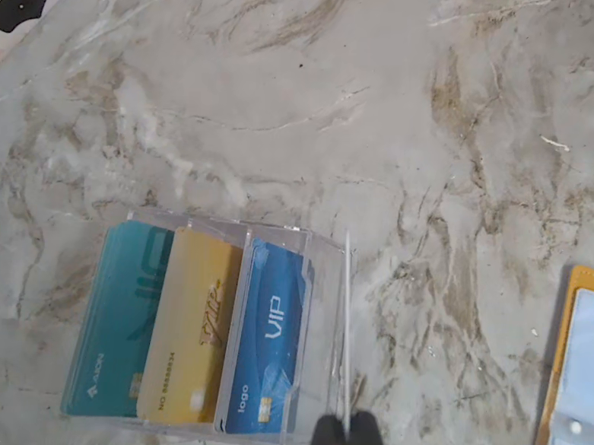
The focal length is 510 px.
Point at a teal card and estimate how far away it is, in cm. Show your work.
Position in the image: (103, 387)
Edge pixels: (85, 314), (152, 328)
Span in pixels = sqrt((152 - 85)**2 + (328 - 314)**2) = 68 px
Physical span ~ 3.3 cm
Depth = focal length * physical span / span in pixels = 510 * 3.3 / 68 = 24.8 cm
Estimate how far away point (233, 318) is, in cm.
26.3
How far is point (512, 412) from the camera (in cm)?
27.8
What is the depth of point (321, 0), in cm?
39.4
